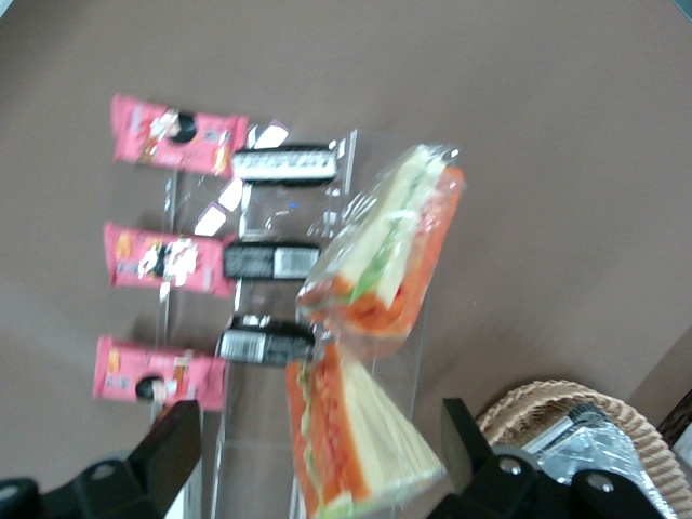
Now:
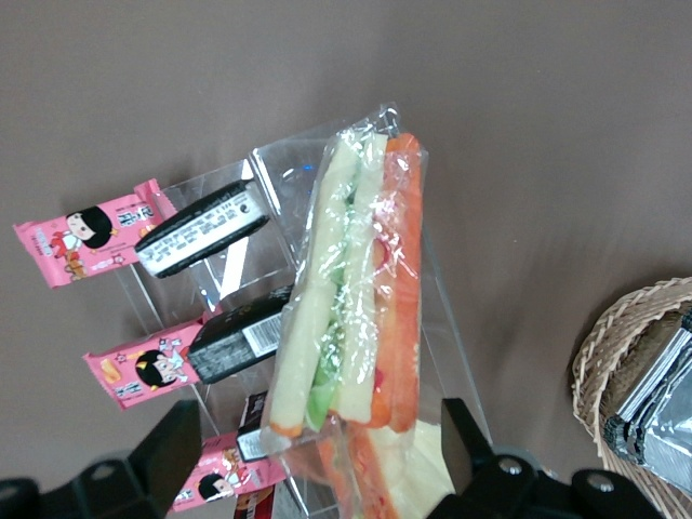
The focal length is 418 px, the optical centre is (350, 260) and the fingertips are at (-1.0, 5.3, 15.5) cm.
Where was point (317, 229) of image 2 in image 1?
[390, 191]
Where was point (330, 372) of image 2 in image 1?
[376, 268]
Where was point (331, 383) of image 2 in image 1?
[376, 273]
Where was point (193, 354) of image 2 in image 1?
[227, 252]
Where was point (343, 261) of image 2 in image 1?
[401, 215]
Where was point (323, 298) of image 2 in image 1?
[385, 228]
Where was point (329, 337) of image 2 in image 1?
[381, 250]
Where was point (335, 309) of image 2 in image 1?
[390, 237]
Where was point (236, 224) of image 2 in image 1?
[313, 172]
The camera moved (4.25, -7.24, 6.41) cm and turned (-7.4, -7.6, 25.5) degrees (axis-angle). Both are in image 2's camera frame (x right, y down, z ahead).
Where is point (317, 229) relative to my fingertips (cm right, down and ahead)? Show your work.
Match in image 1: (390, 191)
Lens distortion: small
With the camera's turn undone = (390, 191) rotated by (7.4, 7.6, -25.5) degrees = (400, 110)
Shift in y = 110 − 229 = -119 px
Pixels from centre = 110 − 260 = -150 px
Depth = (focal length × move down − pixels from centre × move ahead) / shift = (418 × (-7.24) − (-150) × 6.41) / (-119) = (-3026.32 − (-961.5)) / (-119) = -2064.82 / (-119) = 17.4 cm
Right of the camera = (x − centre x) × depth / focal length = (317 − 350) × 17.4 / 418 = -1.4 cm
Down from the camera = (y − centre y) × depth / focal length = (229 − 260) × 17.4 / 418 = -1.3 cm
From the fingertips = (right, down, depth) − fingertips = (-1.4, -1.3, 17.4) − (-1.0, 5.3, 15.5) = (-0.4, -6.6, 1.9) cm
Would the fingertips close on that exact spot? no
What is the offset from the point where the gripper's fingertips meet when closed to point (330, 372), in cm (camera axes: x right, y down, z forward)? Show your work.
Match in image 1: (376, 268)
Lens distortion: small
With the camera's turn undone = (376, 268) rotated by (7.4, 7.6, -25.5) degrees = (420, 191)
Shift in y = 191 − 372 = -181 px
Pixels from centre = 191 − 260 = -69 px
Depth = (focal length × move down − pixels from centre × move ahead) / shift = (418 × (-7.24) − (-69) × 6.41) / (-181) = (-3026.32 − (-442.29)) / (-181) = -2584.03 / (-181) = 14.3 cm
Right of the camera = (x − centre x) × depth / focal length = (330 − 350) × 14.3 / 418 = -0.7 cm
Down from the camera = (y − centre y) × depth / focal length = (372 − 260) × 14.3 / 418 = 3.8 cm
From the fingertips = (right, down, depth) − fingertips = (-0.7, 3.8, 14.3) − (-1.0, 5.3, 15.5) = (0.3, -1.5, -1.2) cm
Would the fingertips close on that exact spot? maybe
